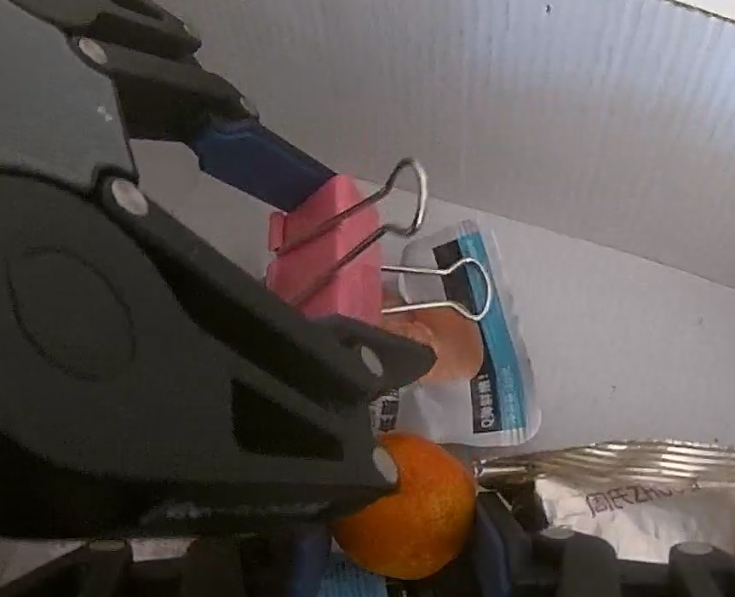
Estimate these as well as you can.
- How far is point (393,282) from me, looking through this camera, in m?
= 0.207
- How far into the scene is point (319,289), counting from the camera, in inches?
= 6.6
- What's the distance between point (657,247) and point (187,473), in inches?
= 7.6
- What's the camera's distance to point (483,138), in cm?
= 20.2
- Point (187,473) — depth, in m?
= 0.069
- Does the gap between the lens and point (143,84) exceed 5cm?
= Yes
